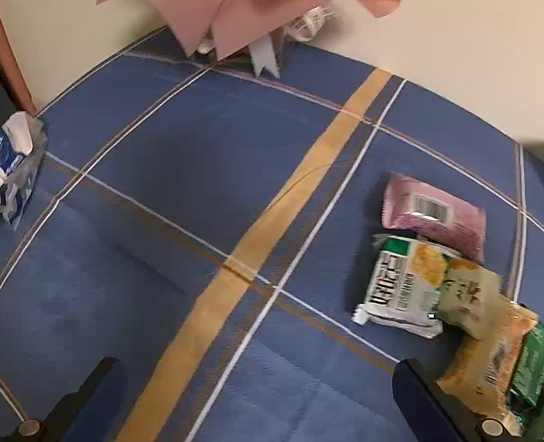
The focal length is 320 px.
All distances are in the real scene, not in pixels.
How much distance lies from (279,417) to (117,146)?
307 millimetres

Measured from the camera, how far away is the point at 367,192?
11.10 inches

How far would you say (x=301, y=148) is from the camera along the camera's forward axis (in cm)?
30.9

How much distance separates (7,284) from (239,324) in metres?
0.231

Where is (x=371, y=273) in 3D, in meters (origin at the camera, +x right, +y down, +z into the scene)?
(0.079, 0.040, 0.238)

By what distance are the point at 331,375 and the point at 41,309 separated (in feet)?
0.791

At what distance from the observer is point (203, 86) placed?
37.2 cm

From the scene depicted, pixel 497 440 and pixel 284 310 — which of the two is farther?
pixel 284 310

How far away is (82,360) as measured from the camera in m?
0.190

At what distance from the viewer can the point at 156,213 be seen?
0.862 feet

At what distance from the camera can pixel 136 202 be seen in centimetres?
27.0

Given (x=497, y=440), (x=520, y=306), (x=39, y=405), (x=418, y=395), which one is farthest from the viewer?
(x=520, y=306)

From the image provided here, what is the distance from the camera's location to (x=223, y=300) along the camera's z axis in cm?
22.2

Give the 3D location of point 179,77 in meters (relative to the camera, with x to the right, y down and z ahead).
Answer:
(-0.122, -0.201, 0.388)

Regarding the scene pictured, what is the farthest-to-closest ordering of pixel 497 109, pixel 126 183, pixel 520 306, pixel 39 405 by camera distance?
pixel 497 109, pixel 126 183, pixel 520 306, pixel 39 405

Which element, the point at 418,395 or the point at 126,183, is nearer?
the point at 418,395

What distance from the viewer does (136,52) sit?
0.448m

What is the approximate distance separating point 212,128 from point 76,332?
0.237m

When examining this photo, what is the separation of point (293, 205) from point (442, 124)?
9.71 inches

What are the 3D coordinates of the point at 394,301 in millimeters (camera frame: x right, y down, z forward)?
(83, 52, 197)

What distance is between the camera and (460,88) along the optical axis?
0.371 metres

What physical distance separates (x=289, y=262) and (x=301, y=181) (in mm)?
82

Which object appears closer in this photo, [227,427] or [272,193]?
[227,427]
